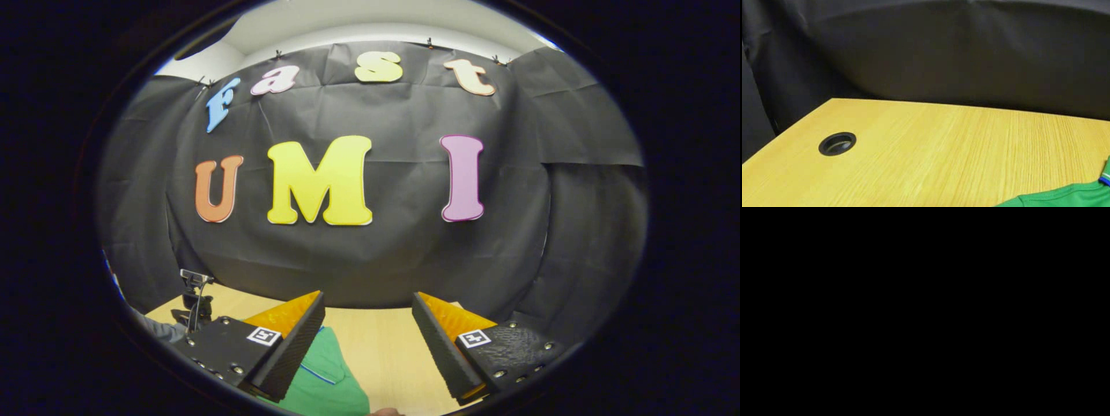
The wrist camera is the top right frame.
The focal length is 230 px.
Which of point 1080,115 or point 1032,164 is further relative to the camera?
point 1080,115

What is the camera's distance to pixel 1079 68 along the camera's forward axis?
0.809 feet

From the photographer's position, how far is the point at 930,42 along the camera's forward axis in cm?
31.3

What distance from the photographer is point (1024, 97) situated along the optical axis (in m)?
0.299

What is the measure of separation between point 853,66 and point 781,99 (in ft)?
0.793

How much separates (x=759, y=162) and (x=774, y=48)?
310mm

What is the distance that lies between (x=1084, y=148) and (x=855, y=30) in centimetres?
36.7

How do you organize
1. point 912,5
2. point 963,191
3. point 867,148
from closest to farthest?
point 963,191 < point 867,148 < point 912,5

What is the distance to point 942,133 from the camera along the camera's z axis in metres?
0.260

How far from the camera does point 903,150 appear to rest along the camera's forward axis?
23.7cm

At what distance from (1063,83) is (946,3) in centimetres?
19.6

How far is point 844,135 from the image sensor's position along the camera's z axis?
0.278m

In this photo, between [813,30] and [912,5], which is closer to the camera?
[912,5]

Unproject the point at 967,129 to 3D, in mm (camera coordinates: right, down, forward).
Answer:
(49, 34, 263)

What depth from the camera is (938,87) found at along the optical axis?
0.345m

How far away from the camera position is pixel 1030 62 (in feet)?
0.896

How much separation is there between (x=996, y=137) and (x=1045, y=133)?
0.203 feet

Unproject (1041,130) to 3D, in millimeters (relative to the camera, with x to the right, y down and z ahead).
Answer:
(136, 33, 243)

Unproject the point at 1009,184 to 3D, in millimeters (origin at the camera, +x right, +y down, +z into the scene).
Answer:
(70, 76, 171)

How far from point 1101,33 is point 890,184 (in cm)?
31.2

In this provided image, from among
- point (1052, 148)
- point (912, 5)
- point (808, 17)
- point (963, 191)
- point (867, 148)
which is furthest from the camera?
point (808, 17)

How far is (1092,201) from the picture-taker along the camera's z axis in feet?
0.441
